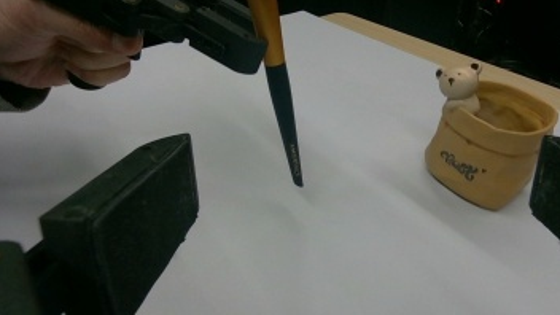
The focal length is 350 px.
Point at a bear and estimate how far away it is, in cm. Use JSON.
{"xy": [458, 78], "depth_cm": 24.4}
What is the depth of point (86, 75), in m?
0.22
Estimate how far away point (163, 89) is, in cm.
43.5
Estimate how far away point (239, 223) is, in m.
0.26
